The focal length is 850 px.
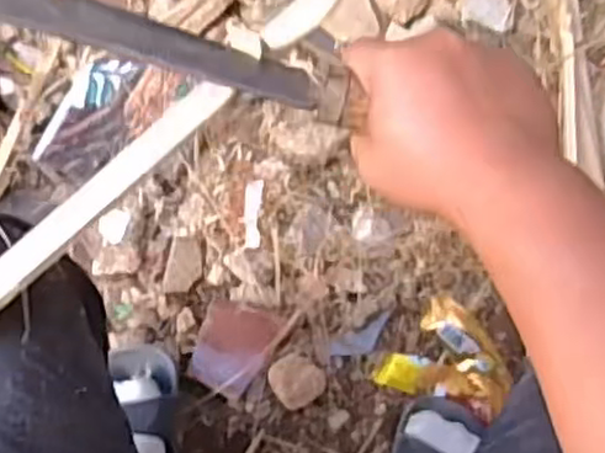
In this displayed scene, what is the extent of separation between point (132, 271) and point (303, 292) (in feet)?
0.560

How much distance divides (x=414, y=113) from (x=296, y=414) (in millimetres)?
459

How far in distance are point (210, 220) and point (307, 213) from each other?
102mm

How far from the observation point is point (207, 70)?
457mm

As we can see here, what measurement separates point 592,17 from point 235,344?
1.718ft

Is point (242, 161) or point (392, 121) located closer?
point (392, 121)

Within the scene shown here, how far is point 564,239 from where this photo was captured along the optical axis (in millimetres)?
360

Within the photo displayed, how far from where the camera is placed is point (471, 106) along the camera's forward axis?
40.0 centimetres

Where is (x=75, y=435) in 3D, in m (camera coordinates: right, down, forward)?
(-0.115, 0.106, 0.428)

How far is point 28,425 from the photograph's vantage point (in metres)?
0.413

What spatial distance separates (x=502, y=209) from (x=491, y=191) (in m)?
0.010

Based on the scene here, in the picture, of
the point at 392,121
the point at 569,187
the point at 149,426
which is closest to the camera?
the point at 569,187

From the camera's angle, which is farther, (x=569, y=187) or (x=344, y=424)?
(x=344, y=424)

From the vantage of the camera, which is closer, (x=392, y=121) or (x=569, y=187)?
(x=569, y=187)

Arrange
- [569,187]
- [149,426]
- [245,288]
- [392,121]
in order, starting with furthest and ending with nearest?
[245,288] > [149,426] > [392,121] > [569,187]

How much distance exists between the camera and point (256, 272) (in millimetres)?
828

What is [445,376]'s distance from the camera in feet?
2.572

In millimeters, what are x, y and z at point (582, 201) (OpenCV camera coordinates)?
(121, -11, 369)

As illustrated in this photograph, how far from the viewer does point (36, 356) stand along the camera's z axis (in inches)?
16.96

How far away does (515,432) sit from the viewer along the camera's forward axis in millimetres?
439

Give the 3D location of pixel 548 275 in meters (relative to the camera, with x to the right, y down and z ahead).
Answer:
(0.105, 0.021, 0.362)

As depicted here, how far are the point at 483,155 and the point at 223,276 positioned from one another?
486 mm

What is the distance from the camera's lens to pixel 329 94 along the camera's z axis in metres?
0.445
